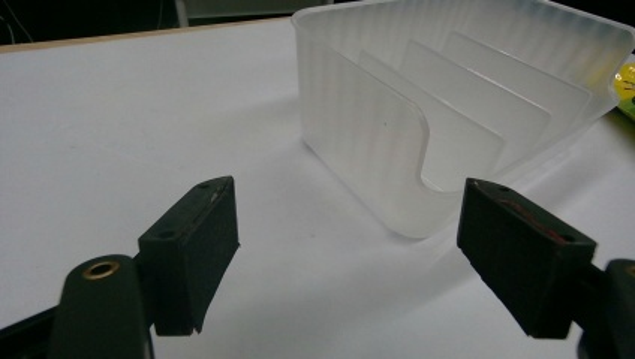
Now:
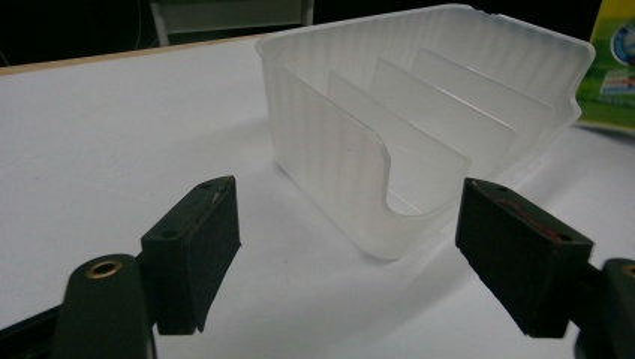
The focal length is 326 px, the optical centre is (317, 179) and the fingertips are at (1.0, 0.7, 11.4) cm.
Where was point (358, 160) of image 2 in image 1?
[393, 134]
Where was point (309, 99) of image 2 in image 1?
[345, 72]
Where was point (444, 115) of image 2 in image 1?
[476, 97]
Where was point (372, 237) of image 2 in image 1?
[401, 215]
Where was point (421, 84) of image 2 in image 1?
[454, 65]
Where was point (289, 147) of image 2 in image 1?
[319, 124]
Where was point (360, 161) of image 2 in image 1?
[395, 135]
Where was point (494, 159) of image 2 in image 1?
[528, 142]
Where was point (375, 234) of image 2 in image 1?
[405, 211]
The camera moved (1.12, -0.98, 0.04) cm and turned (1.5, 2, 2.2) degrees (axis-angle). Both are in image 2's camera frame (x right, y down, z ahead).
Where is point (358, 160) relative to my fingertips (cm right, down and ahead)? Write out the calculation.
In image 1: (393, 134)
Lens distortion: small
Without the rotation = (393, 134) rotated by (-1.5, -2, -2.2) degrees = (379, 140)
Shift in x = 379 - 358 = 21 px
Pixels from centre = 379 - 317 = 62 px
Depth = (focal length * move right - pixels from centre * move ahead) / shift = (326 * 1.12 - 62 * 0.04) / 21 = (365.12 - 2.48) / 21 = 362.64 / 21 = 17.3 cm
Right of the camera = (x - centre x) * depth / focal length = (358 - 317) * 17.3 / 326 = 2.2 cm
Down from the camera = (y - centre y) * depth / focal length = (160 - 179) * 17.3 / 326 = -1.0 cm
Offset = (right, down, depth) - fingertips = (2.2, -1.0, 17.3) - (1.0, 0.7, 11.4) = (1.2, -1.7, 5.9) cm
If I closed now, would that point be between the fingertips? no
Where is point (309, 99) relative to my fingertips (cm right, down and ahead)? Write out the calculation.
In image 1: (345, 72)
Lens distortion: small
Without the rotation = (345, 72) rotated by (-1.5, -2, -2.2) degrees = (329, 81)
Shift in x = 329 - 309 = 20 px
Pixels from centre = 329 - 317 = 12 px
Depth = (focal length * move right - pixels from centre * move ahead) / shift = (326 * 1.12 - 12 * 0.04) / 20 = (365.12 - 0.48) / 20 = 364.64 / 20 = 18.2 cm
Right of the camera = (x - centre x) * depth / focal length = (309 - 317) * 18.2 / 326 = -0.4 cm
Down from the camera = (y - centre y) * depth / focal length = (99 - 179) * 18.2 / 326 = -4.5 cm
Offset = (right, down, depth) - fingertips = (-0.4, -4.5, 18.2) - (1.0, 0.7, 11.4) = (-1.4, -5.2, 6.8) cm
If I closed now, would that point be between the fingertips? no
